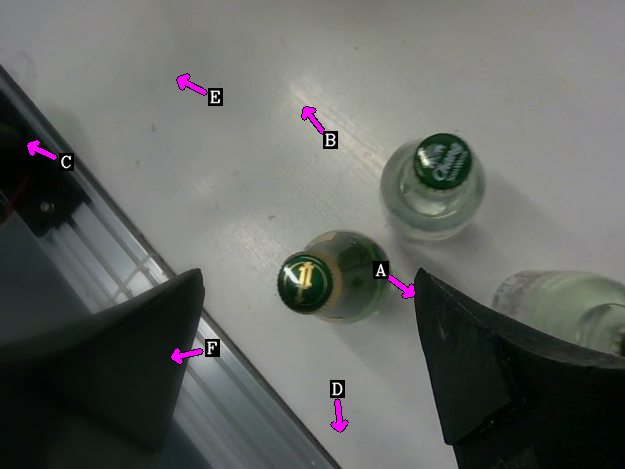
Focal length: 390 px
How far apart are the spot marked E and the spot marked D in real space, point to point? 0.380 m
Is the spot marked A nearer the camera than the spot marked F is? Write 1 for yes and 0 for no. 0
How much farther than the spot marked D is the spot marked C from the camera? 0.082 m
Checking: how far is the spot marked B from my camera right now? 0.369 m
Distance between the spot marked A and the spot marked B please 0.200 m
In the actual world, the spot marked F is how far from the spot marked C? 0.431 m
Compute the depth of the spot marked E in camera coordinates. 0.401 m
